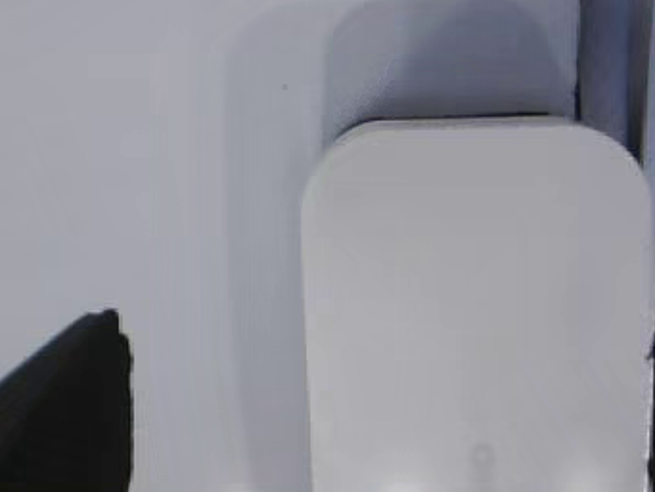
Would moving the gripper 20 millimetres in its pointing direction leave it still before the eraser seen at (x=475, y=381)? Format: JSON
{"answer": true}

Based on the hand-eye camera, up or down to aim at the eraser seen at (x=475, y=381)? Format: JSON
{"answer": "down"}

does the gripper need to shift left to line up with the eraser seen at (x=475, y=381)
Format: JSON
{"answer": false}

